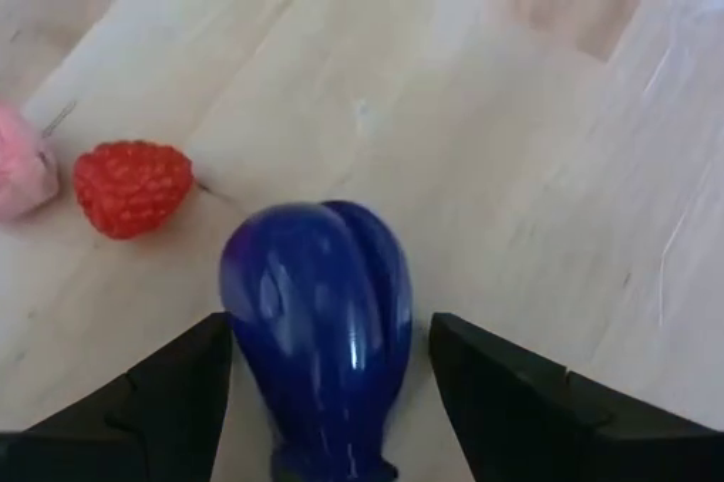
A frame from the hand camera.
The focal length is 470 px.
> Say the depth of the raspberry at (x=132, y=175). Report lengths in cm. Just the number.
10.5
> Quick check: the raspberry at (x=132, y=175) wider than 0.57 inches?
Yes
